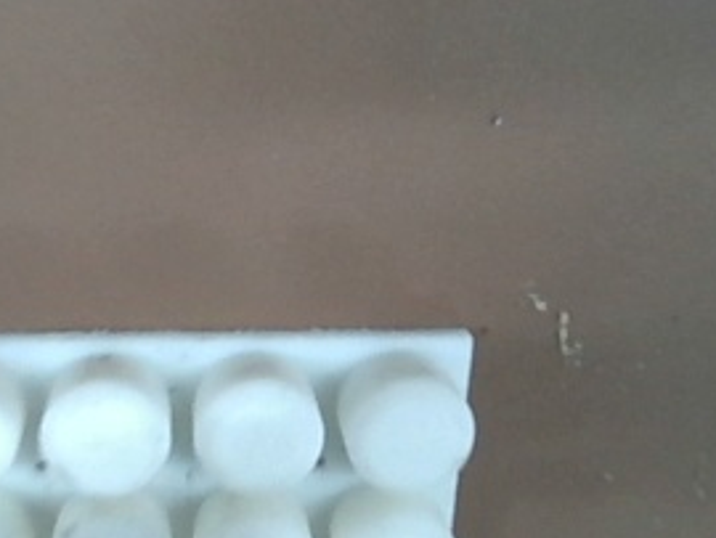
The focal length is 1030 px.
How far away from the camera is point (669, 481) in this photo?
0.253 meters

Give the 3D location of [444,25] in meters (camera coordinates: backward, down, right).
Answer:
(-0.211, -0.048, 0.016)

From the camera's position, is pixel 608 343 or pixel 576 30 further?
pixel 608 343

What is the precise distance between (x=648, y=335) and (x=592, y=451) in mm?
31

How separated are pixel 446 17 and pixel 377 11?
14 millimetres

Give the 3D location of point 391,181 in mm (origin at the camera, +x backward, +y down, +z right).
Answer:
(-219, -18, 6)

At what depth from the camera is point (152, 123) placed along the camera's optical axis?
20.6cm

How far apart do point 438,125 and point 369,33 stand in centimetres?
2.4

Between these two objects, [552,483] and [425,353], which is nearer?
[425,353]

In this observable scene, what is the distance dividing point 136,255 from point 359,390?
0.055 m

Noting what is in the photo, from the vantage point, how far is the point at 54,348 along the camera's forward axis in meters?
0.214

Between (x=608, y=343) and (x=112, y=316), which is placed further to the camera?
(x=608, y=343)

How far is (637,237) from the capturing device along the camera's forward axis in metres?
0.232

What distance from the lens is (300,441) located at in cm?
21.1

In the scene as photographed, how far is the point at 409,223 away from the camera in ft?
0.731

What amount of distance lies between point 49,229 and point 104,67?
1.40 inches

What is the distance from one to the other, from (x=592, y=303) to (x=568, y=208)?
23 mm

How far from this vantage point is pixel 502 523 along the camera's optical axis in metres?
0.251

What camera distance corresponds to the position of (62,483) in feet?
0.741

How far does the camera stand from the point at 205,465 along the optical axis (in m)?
0.211

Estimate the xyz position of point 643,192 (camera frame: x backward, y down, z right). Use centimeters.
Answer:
(-22.9, -1.6, 5.9)
